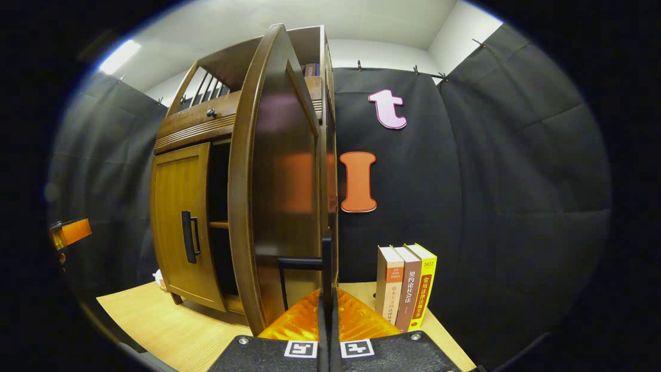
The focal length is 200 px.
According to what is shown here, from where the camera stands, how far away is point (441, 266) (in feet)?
2.566

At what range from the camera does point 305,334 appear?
0.065 metres

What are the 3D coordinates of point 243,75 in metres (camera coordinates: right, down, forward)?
(-0.453, -0.686, 0.780)

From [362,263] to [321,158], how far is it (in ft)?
2.338

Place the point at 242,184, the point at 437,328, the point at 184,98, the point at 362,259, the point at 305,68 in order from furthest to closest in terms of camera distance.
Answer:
the point at 184,98
the point at 362,259
the point at 305,68
the point at 437,328
the point at 242,184

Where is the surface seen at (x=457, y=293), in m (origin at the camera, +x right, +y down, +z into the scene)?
(0.691, 0.628, 0.694)

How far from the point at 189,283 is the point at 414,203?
1.001 meters

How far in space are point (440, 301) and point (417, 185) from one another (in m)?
0.754

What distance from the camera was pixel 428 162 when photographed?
88.3 cm

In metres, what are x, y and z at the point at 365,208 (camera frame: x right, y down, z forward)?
(0.170, 0.120, 0.893)

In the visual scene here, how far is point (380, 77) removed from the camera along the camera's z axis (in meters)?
1.008

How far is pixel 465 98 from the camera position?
0.767m

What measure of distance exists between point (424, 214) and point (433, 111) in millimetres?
676

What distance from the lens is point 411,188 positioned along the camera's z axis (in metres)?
0.878

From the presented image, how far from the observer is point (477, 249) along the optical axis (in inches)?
26.38

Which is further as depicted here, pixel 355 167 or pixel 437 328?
pixel 355 167

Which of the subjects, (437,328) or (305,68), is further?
(305,68)

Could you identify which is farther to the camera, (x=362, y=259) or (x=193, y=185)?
(x=362, y=259)

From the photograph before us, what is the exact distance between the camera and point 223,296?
40.7cm

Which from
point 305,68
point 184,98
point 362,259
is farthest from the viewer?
point 184,98

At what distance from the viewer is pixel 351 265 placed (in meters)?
0.861

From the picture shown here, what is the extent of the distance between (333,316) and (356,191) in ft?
2.731

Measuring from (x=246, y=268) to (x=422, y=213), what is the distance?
90.7cm
